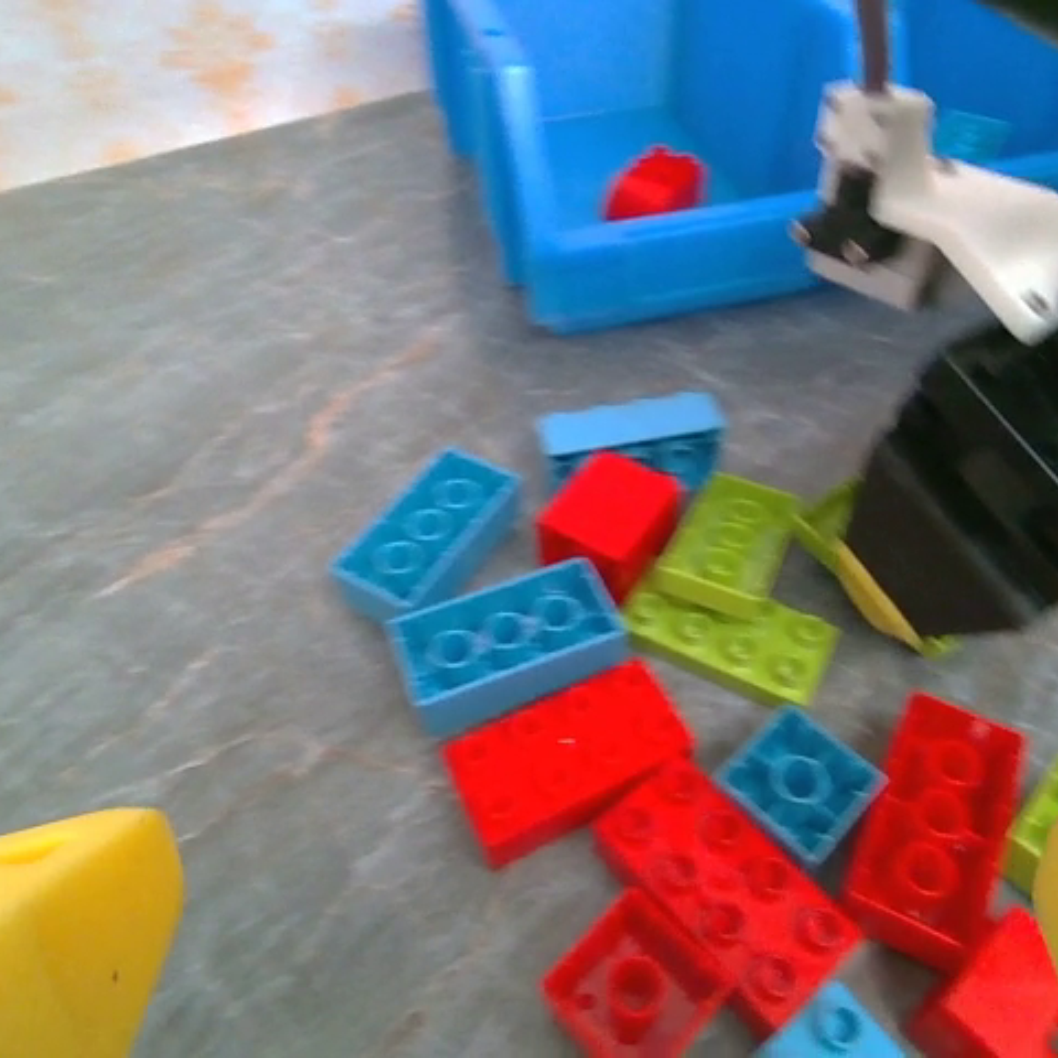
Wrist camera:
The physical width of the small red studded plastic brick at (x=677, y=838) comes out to 1.2 in.
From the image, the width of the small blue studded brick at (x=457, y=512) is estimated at 1.4 in.
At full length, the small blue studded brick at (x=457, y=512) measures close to 2.7 in.
